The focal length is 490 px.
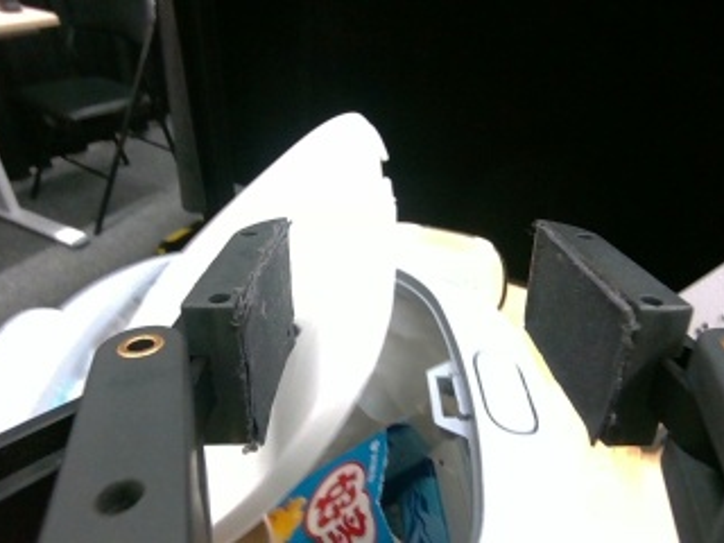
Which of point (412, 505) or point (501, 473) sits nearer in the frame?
point (501, 473)

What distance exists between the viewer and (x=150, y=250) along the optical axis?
1.801m

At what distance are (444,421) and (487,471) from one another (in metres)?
0.031

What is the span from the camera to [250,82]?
1303mm

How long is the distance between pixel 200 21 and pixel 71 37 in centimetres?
106.6

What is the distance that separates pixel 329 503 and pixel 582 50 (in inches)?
28.27

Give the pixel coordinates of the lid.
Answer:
[322, 261]

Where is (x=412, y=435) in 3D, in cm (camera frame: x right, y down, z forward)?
(3.0, 9.5, 28.3)

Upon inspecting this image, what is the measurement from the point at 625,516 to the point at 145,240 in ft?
5.914

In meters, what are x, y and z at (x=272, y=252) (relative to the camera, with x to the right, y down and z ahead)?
(-0.018, -0.004, 0.099)

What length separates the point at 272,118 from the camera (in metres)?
1.306

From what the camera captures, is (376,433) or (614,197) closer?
(376,433)

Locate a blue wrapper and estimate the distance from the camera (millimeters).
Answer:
(351, 503), 245 millimeters

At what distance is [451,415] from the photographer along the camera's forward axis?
0.194 m

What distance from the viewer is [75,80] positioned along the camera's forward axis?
1973mm

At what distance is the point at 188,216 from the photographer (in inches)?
78.66

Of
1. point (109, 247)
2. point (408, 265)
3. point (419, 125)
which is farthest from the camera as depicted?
point (109, 247)

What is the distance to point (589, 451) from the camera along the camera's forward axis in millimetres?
454

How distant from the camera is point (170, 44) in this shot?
1.324 m
